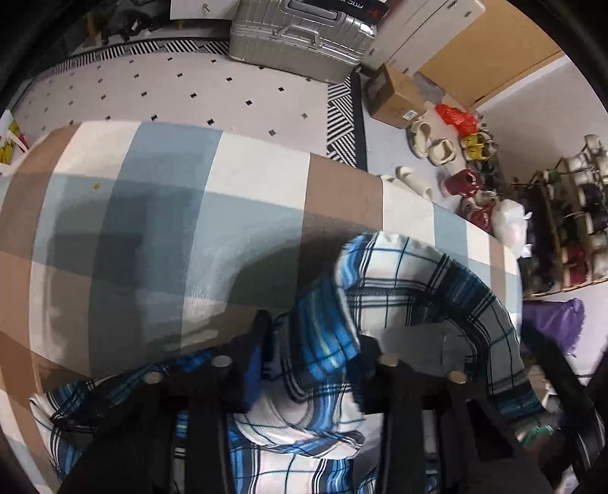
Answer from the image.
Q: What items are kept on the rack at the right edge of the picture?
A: shoes
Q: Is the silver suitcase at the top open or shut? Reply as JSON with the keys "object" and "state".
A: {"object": "silver suitcase", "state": "shut"}
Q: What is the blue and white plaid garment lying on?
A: a checked cloth surface
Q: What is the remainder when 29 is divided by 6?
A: 5
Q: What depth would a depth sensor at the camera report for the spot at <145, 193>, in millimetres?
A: About 103 millimeters
